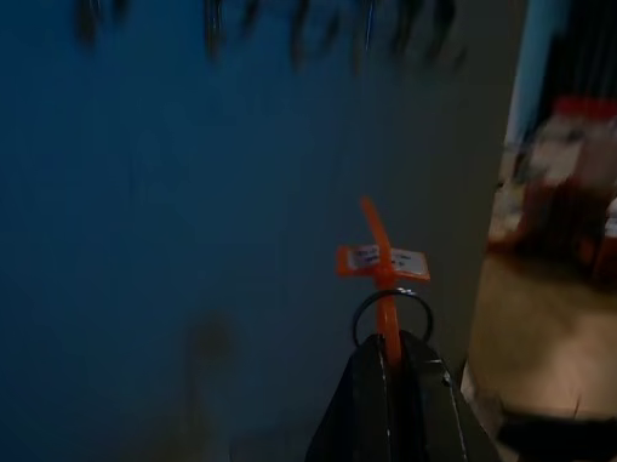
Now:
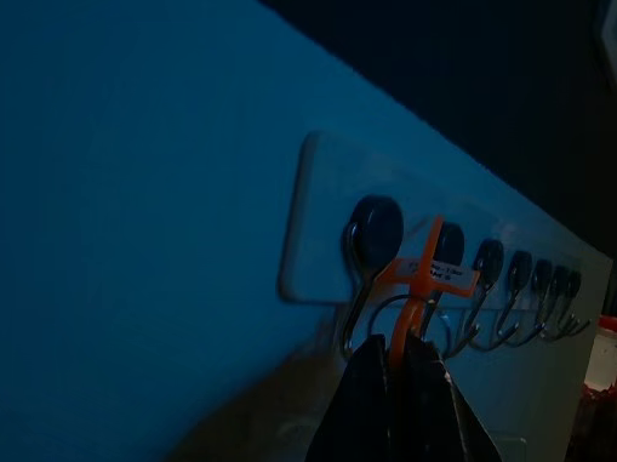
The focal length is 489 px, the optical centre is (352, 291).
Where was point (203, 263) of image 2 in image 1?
out of view
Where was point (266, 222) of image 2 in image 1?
out of view
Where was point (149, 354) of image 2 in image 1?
out of view
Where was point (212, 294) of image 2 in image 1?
out of view
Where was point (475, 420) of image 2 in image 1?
on the gripper
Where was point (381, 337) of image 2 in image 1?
on the gripper
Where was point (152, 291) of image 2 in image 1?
out of view
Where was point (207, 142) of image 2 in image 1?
out of view
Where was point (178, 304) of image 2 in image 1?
out of view
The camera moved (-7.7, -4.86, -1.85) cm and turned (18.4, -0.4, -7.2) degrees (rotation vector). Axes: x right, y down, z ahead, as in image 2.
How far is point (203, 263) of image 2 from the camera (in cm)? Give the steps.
Same point in image 1: out of view, so can't triangulate
Estimated depth ≈ 8.6 cm
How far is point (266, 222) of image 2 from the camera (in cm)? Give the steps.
Same point in image 1: out of view, so can't triangulate
Estimated depth ≈ 9.5 cm
